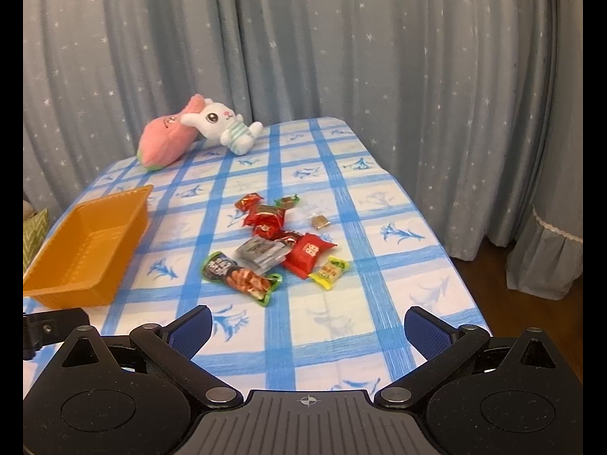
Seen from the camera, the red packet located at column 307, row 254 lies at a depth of 37.9 centimetres.
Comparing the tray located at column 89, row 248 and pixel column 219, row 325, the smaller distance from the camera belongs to pixel column 219, row 325.
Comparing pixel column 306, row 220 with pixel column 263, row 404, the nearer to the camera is pixel column 263, row 404.
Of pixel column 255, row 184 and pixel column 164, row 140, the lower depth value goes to pixel column 255, row 184.
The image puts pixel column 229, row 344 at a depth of 30.3 centimetres.
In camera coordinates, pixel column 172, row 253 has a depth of 44.5 centimetres.
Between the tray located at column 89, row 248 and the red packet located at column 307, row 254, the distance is 44.9 centimetres.
